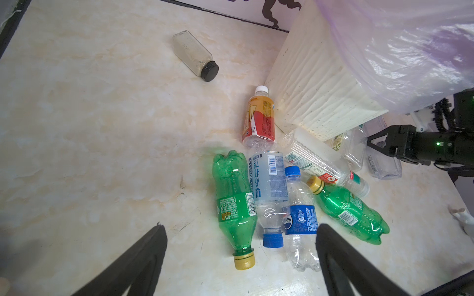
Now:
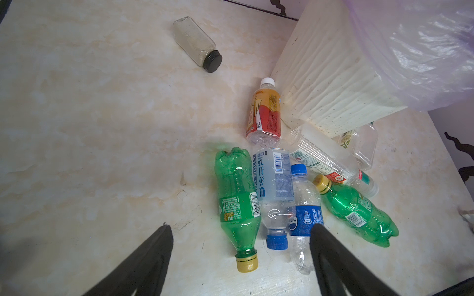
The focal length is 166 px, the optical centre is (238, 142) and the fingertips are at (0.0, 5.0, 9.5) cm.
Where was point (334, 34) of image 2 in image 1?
[319, 45]
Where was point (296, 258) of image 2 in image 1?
[292, 257]
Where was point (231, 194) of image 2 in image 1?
[228, 195]
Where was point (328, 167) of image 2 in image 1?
[321, 168]
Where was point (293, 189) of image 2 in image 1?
[287, 189]
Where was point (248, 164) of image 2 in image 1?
[244, 166]
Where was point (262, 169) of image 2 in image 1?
[257, 171]
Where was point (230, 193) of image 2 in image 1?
[227, 194]
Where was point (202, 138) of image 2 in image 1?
[200, 143]
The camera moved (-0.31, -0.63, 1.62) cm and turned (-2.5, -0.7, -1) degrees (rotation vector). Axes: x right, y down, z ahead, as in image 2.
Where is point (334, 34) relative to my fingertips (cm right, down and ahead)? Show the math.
In image 1: (319, 45)
Lens distortion: small
With the camera's turn undone = (319, 45) rotated by (2.5, 0.7, 1) degrees = (326, 36)
Disparity in x = 326 - 334 = -8 px, too small to triangulate
Depth by eye ≈ 21.0 cm
Right of the camera ≈ 12.1 cm
Down from the camera ≈ -12.9 cm
Offset = (right, down, depth) - fingertips = (12.1, -12.9, 21.0) - (0.0, 5.0, 9.5) = (12.1, -17.9, 11.5) cm
Between the fingers? no
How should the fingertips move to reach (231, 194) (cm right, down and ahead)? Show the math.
In image 1: (228, 195)
Lens distortion: small
With the camera's turn undone = (228, 195) rotated by (2.5, 0.7, 1) degrees = (229, 187)
Disparity in y = 187 - 194 = -7 px, too small to triangulate
Depth by eye ≈ 23.1 cm
Right of the camera ≈ -1.1 cm
Down from the camera ≈ 6.8 cm
Offset = (right, down, depth) - fingertips = (-1.1, 6.8, 23.1) - (0.0, 5.0, 9.5) = (-1.1, 1.8, 13.6) cm
Between the fingers? no
